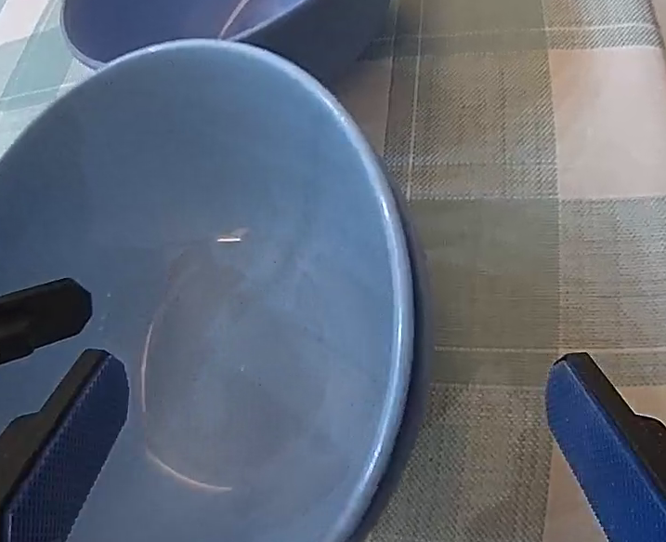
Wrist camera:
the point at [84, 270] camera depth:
230 mm
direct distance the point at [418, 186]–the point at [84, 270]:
152 mm
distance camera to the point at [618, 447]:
84 mm
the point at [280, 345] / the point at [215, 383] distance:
34 mm
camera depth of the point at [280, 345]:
226 mm
